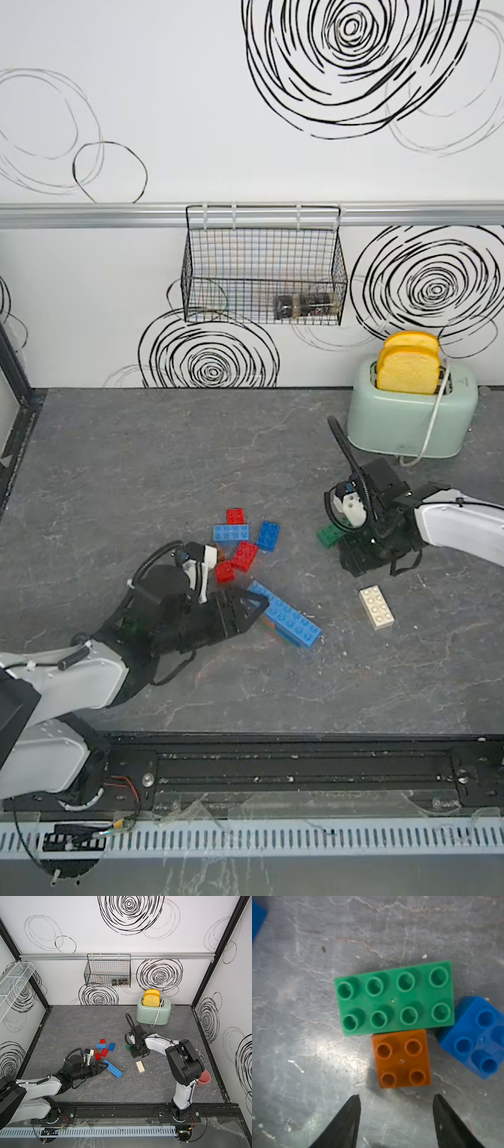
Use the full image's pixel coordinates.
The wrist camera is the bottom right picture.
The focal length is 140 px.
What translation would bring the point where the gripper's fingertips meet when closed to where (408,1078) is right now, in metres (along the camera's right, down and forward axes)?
(0.005, -0.020, -0.015)

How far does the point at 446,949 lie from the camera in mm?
83

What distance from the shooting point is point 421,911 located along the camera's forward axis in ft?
0.272

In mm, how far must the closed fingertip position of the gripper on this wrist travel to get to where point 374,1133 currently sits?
44

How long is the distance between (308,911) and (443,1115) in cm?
14.4

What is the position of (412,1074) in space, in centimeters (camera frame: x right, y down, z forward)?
(2.0, 2.8, 7.9)

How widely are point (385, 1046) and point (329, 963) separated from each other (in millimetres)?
66

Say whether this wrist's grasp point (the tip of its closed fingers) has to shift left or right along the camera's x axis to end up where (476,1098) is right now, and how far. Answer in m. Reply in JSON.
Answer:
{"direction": "right", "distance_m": 0.057}

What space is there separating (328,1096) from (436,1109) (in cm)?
8.4

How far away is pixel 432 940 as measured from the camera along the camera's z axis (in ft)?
0.275

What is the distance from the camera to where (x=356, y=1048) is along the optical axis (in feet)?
0.354

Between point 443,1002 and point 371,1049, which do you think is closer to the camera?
point 443,1002

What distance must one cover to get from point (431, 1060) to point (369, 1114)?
0.065m

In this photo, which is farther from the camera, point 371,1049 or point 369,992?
point 371,1049

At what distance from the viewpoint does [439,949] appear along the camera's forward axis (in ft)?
0.275

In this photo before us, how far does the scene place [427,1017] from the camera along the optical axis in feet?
0.238

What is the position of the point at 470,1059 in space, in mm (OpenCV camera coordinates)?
(50, 19, 71)

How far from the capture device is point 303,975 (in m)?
0.108

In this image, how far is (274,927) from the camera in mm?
107

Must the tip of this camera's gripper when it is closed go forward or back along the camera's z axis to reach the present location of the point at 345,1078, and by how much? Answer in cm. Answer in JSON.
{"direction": "forward", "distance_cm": 2.0}

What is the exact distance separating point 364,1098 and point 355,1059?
0.030 m

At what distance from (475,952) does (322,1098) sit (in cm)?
14.9

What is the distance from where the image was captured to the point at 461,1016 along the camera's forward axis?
6.8cm

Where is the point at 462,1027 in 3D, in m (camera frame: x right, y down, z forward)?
(0.044, 0.003, 0.069)

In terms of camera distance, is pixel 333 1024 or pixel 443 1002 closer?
pixel 443 1002
